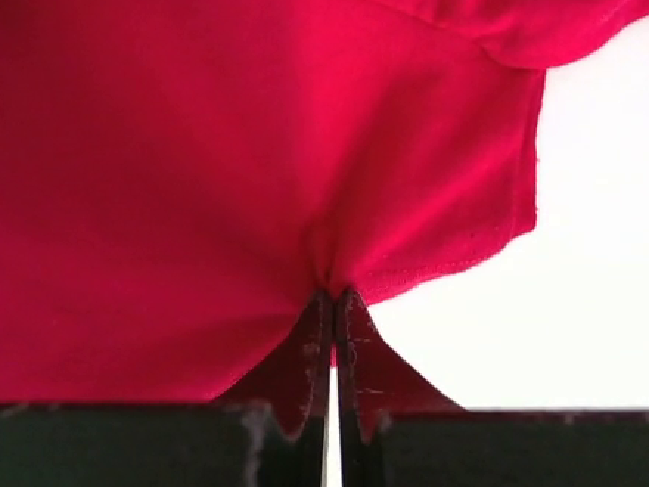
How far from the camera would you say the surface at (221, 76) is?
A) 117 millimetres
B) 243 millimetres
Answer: A) 117 millimetres
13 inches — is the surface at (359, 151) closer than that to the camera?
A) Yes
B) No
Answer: A) Yes
